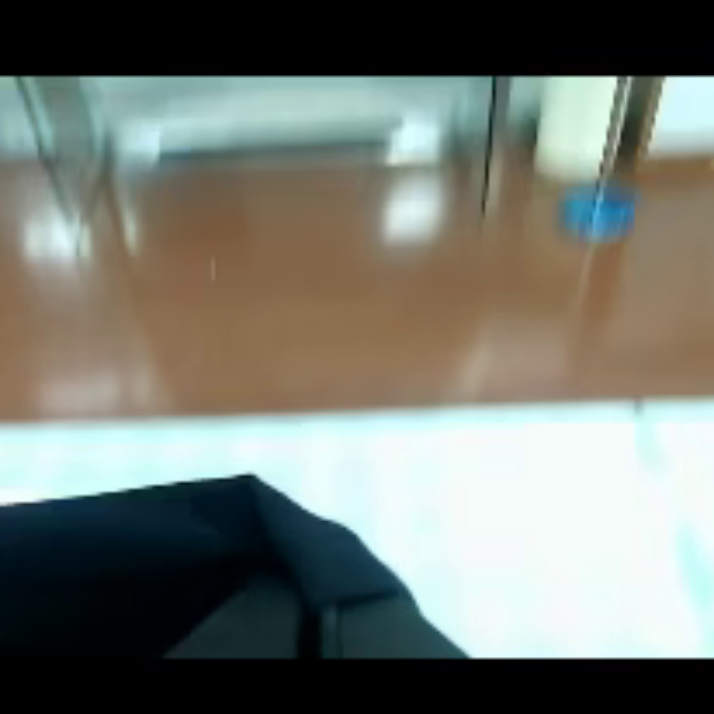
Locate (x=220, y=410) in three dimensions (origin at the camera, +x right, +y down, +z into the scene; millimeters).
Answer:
(-160, 63, 917)

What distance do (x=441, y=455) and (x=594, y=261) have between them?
0.403 metres

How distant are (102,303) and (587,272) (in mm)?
651

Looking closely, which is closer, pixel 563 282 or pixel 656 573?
pixel 656 573

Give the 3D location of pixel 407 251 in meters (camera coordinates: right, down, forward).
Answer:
(0.070, -0.147, 1.132)

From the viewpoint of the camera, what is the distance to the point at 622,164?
4.185 ft

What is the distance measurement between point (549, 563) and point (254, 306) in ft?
1.653

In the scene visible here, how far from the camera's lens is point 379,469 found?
0.851m

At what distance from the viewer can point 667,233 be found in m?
1.145

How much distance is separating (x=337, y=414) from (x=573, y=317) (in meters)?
0.334

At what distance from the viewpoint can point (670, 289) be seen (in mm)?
1055

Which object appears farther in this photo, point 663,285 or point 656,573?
point 663,285

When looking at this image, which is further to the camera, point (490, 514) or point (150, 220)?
point (150, 220)

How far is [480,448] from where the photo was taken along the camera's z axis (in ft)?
2.859

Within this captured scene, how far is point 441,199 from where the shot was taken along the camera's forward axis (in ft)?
4.027

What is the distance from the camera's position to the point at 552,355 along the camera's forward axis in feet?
3.192

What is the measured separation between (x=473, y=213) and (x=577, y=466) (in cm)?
48.0

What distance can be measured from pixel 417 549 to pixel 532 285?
44.0cm

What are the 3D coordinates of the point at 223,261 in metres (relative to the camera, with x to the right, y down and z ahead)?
(-0.189, -0.135, 1.123)

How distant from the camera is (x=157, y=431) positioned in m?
0.896

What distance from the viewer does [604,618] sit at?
0.721 meters
